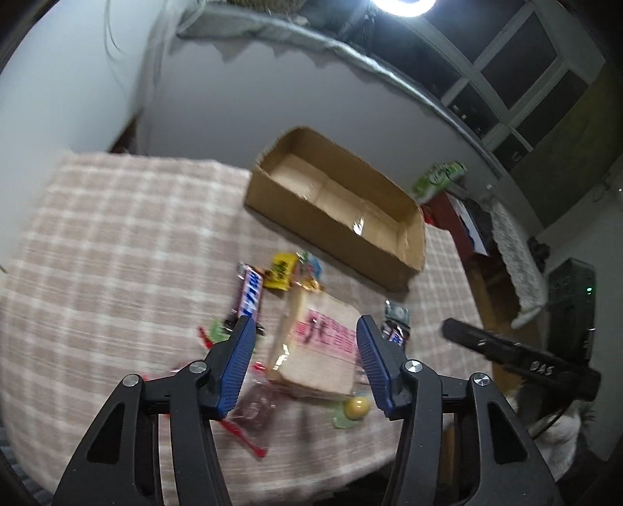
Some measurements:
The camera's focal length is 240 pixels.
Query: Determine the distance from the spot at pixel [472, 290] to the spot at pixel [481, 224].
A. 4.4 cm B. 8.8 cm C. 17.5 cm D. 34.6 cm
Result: D
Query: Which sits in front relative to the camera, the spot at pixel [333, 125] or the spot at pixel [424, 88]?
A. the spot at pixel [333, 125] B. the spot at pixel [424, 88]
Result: A
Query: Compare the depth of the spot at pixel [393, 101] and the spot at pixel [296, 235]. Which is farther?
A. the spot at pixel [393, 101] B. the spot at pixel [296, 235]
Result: A
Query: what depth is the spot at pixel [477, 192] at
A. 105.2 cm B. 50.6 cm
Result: A
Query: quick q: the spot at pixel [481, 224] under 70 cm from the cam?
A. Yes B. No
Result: B
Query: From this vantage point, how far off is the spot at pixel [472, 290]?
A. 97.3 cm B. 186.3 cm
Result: A
